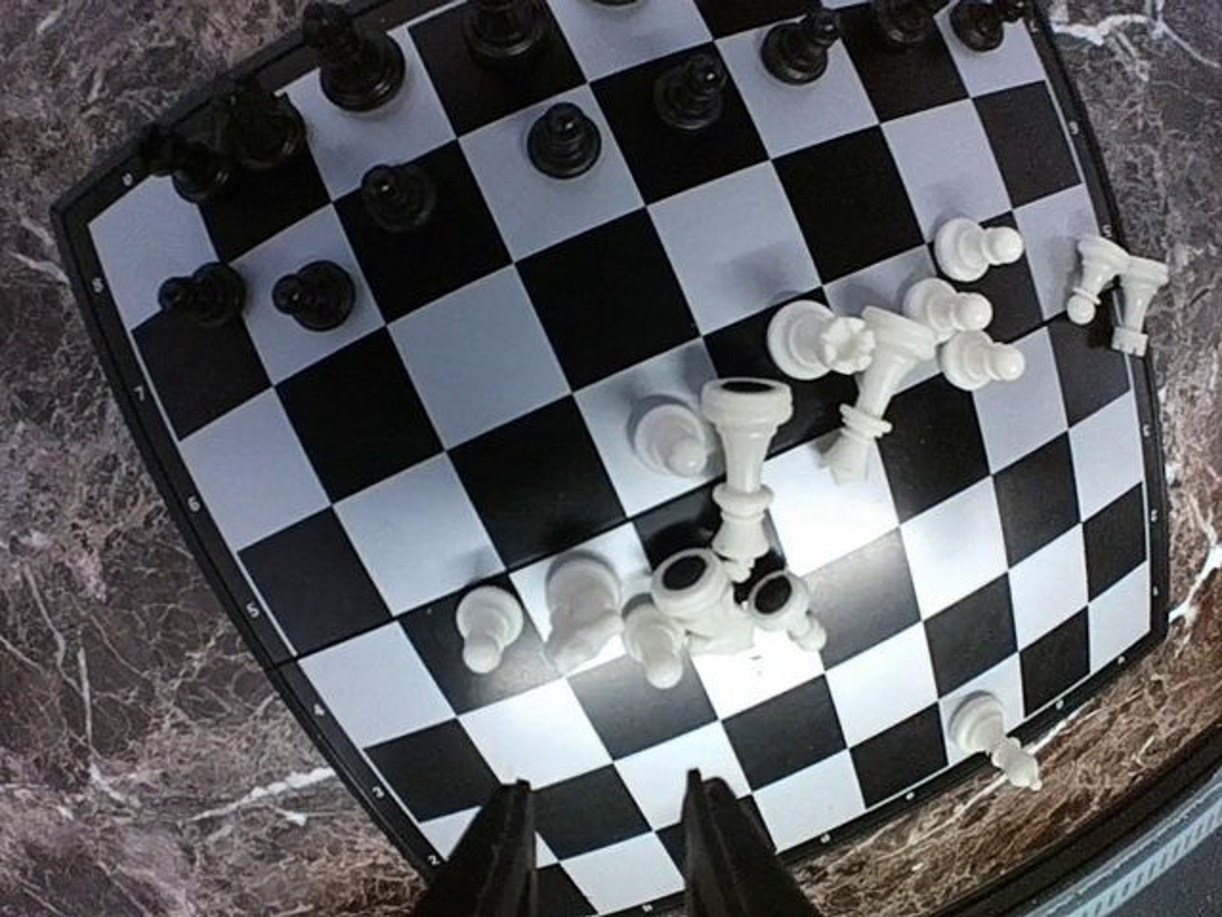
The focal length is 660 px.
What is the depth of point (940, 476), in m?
0.155
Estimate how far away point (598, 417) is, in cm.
14.6
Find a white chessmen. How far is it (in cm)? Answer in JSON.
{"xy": [969, 249], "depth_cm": 13.4}
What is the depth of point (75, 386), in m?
0.152
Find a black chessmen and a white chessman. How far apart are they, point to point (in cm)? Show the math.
Black chessmen: at (363, 67), depth ~ 11.4 cm
White chessman: at (842, 339), depth ~ 11.8 cm
Difference across the image ~ 11.2 cm
Depth difference = 11.8 - 11.4 = 0.4 cm
Straight-line distance = sqrt(difference across the image**2 + depth difference**2) = sqrt(11.2**2 + 0.4**2) = 11.2 cm
